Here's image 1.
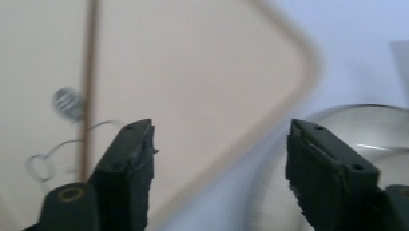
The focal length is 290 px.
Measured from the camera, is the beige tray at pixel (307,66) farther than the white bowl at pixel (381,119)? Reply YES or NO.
YES

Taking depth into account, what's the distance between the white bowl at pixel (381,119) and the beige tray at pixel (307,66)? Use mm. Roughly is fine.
They're about 70 millimeters apart.

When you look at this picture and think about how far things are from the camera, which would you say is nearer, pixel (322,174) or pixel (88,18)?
Should be pixel (322,174).

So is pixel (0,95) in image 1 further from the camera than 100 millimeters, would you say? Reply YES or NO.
YES

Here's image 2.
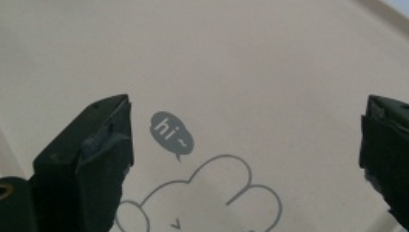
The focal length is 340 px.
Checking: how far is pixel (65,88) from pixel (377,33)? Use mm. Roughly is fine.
218 millimeters

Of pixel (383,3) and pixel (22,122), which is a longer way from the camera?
Pixel (383,3) is the more distant one.

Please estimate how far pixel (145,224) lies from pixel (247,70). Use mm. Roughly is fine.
Best guess: 113 millimeters.

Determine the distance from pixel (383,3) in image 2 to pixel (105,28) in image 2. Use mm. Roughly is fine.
roughly 206 millimeters

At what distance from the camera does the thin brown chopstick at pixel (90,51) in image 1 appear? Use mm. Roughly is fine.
I'd say 241 millimeters.

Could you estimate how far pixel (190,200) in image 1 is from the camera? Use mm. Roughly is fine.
Roughly 208 millimeters from the viewpoint.

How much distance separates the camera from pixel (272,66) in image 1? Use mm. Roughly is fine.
Close to 247 millimeters.

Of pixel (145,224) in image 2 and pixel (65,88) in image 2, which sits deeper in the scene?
I think pixel (65,88) in image 2.

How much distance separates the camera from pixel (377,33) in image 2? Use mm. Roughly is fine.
I'd estimate 236 millimeters.

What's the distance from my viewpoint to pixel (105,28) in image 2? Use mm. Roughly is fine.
Its depth is about 239 millimeters.

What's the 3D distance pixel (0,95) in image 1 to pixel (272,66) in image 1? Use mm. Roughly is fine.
roughly 219 millimeters

